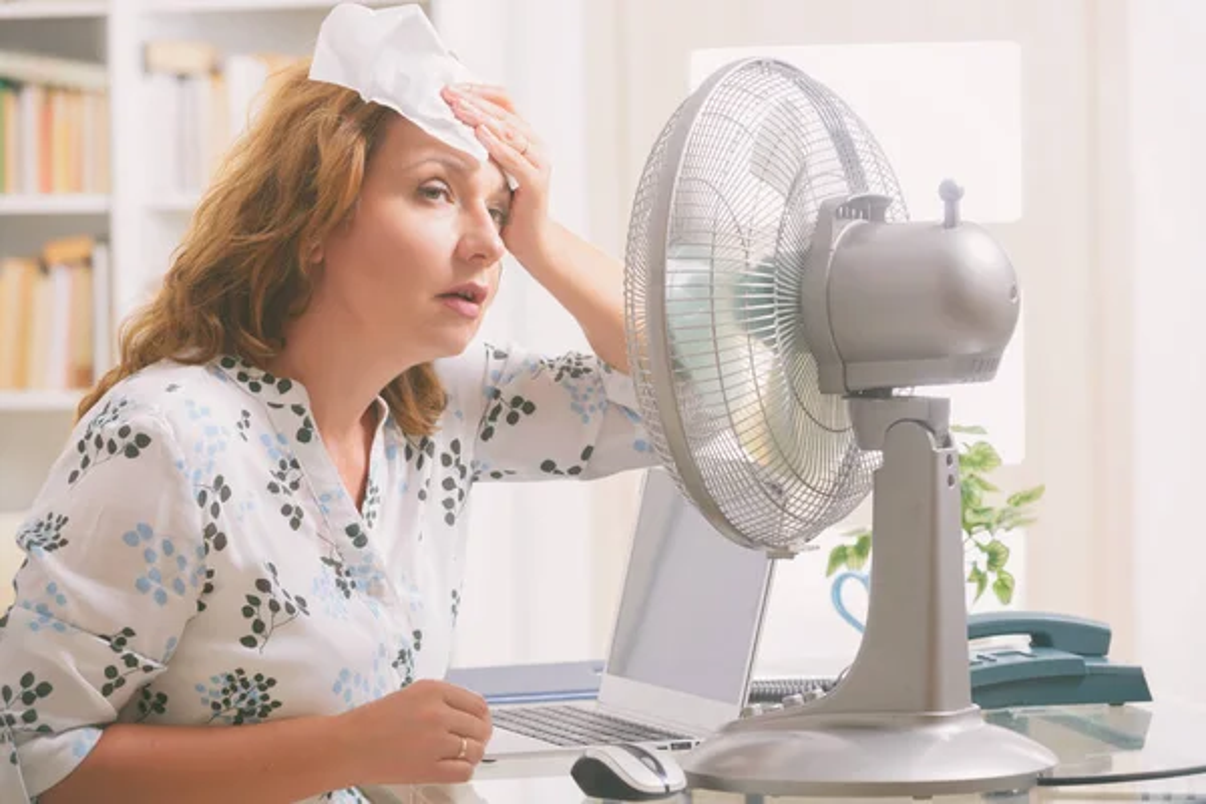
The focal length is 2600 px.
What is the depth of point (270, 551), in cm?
187.1
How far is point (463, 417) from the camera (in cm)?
216.1
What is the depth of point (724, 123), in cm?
162.4
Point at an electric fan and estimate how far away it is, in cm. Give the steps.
Location: (825, 415)
Endpoints: (752, 59), (909, 794)
Apparent size = √((909 − 752)² + (794 − 59)²) = 752 px
Real size ≈ 47.1 cm
Depth = focal length × real size / apparent size = 2600 × 47.1 / 752 = 162.8 cm
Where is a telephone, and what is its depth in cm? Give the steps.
Location: (1020, 668)
Endpoints: (750, 688), (1140, 668)
Apparent size = √((1140 − 750)² + (688 − 668)²) = 391 px
Real size ≈ 28.9 cm
Depth = focal length × real size / apparent size = 2600 × 28.9 / 391 = 192.2 cm
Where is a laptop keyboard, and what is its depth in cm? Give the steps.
Location: (575, 726)
Endpoints: (491, 716), (690, 738)
Apparent size = √((690 − 491)² + (738 − 716)²) = 200 px
Real size ≈ 15.1 cm
Depth = focal length × real size / apparent size = 2600 × 15.1 / 200 = 196.3 cm
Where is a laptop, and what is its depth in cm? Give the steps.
Location: (658, 642)
Endpoints: (537, 754), (734, 545)
Apparent size = √((734 − 537)² + (754 − 545)²) = 287 px
Real size ≈ 22.0 cm
Depth = focal length × real size / apparent size = 2600 × 22.0 / 287 = 199.3 cm
